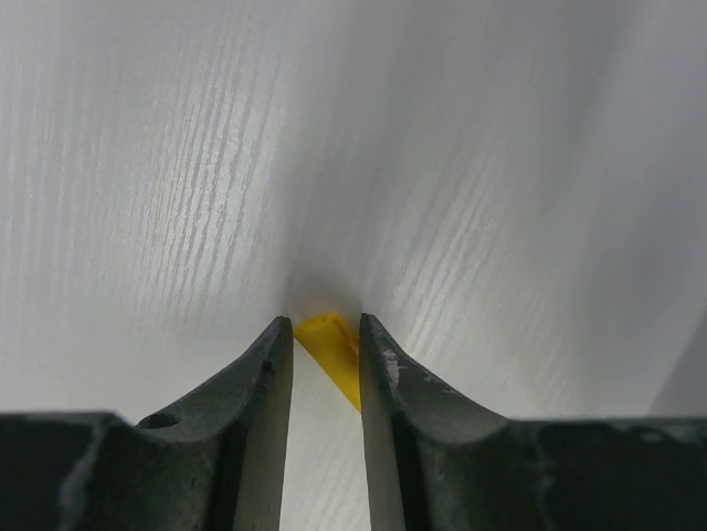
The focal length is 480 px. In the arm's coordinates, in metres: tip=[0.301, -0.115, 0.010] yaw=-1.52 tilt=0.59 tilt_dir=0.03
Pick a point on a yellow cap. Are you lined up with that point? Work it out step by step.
Yellow cap: pixel (327, 336)
Going straight down, the gripper lands at: (324, 327)
Offset right in the image ≈ 0.001 m
Offset up in the image ≈ -0.002 m
Image right, in the arm's axes = (cos(yaw), sin(yaw)) = (cos(-1.52), sin(-1.52)) = (0.051, -0.999)
Image up, in the arm's axes = (-sin(yaw), cos(yaw)) = (0.999, 0.051)
Move = offset right × image right + offset up × image up = 0.001 × (0.051, -0.999) + (-0.002) × (0.999, 0.051) = (-0.002, -0.001) m
Target = tip + move = (0.301, -0.115) + (-0.002, -0.001) = (0.299, -0.116) m
Distance to move = √((-0.002)² + (-0.001)²) = 0.002 m
Lined up (within 0.02 m)? 0.002 < 0.02, so yes
